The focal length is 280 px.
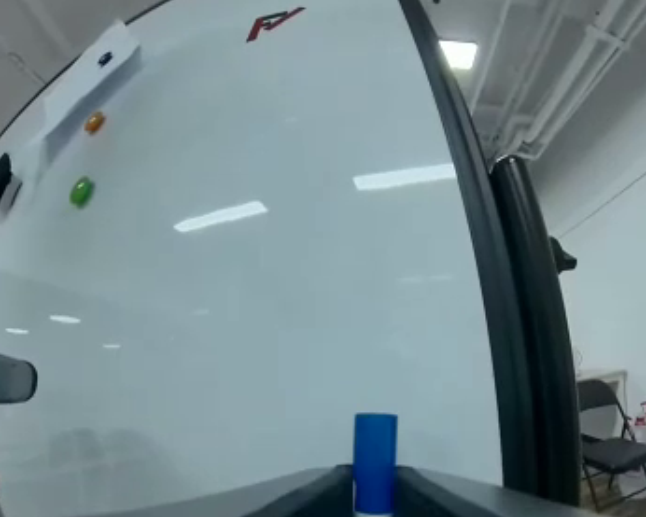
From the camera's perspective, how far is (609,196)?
1.722 meters

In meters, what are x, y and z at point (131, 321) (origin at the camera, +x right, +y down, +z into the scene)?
(-0.138, 0.039, 0.186)

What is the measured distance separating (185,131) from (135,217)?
8.4cm

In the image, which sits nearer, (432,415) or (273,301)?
(432,415)

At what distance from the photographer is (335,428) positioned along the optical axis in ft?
0.414

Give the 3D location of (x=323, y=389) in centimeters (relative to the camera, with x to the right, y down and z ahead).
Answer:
(-0.1, 6.7, 13.5)

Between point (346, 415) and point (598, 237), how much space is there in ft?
9.780

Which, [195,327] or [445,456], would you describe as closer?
[445,456]

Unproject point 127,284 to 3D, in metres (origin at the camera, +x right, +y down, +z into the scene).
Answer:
(-0.147, 0.013, 0.199)

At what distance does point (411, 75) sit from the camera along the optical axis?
0.206 m

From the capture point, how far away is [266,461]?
0.128 m

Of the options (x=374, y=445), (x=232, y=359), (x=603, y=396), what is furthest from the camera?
(x=603, y=396)

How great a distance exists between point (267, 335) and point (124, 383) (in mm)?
120

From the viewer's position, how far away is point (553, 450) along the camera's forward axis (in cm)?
8.7

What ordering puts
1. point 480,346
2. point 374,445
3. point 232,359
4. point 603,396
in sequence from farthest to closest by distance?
point 603,396 → point 232,359 → point 480,346 → point 374,445

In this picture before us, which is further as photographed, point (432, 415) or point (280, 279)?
point (280, 279)

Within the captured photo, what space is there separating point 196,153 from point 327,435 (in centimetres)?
22.5

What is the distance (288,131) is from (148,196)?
0.123 metres

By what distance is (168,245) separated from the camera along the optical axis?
0.199 m

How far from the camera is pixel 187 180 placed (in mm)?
218

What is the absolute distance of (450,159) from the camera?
0.168 meters

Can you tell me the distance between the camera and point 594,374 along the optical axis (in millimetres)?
1553

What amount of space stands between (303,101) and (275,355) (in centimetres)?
18.7
